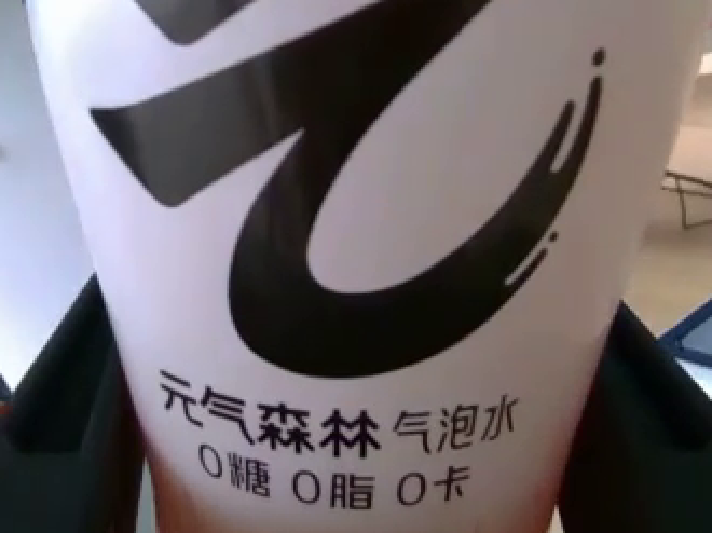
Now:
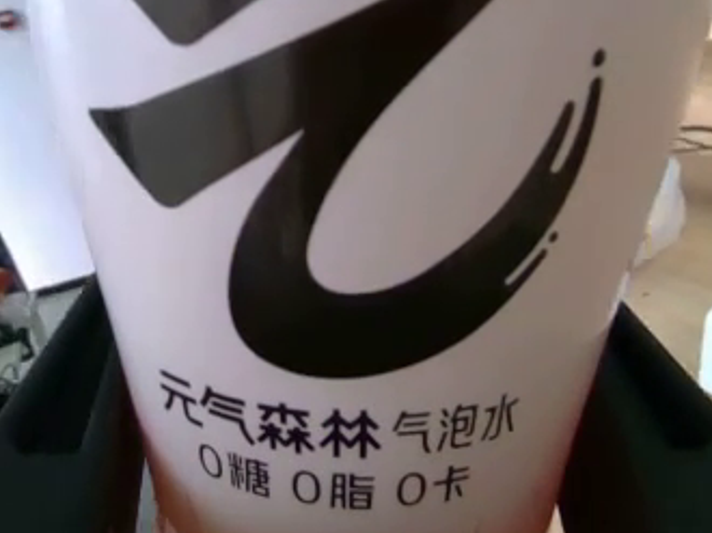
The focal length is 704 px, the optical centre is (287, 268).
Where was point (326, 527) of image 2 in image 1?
moved
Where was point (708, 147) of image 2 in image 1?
hidden
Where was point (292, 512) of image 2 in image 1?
moved
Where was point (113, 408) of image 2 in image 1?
on the gripper
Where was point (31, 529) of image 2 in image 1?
on the gripper
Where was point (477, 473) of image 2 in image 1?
on the gripper
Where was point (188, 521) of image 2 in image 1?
on the gripper
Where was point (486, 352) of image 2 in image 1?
on the gripper
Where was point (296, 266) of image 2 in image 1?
on the gripper
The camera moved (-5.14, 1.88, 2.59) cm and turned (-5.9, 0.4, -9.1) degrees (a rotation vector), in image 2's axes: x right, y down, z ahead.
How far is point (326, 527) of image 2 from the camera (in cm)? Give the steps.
Match in image 1: it moved, so can't triangulate
Estimated depth ≈ 8.1 cm
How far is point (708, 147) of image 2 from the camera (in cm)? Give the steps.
Match in image 1: hidden, so can't triangulate
Estimated depth ≈ 82.9 cm
